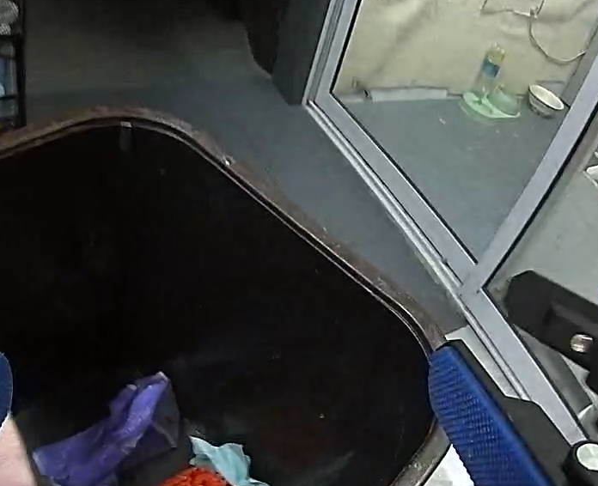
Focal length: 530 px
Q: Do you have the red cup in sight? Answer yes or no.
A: No.
Q: Tell me how far into the scene the spot at pixel (x=426, y=365) sits, measured from the camera.
A: Approx. 264 mm.
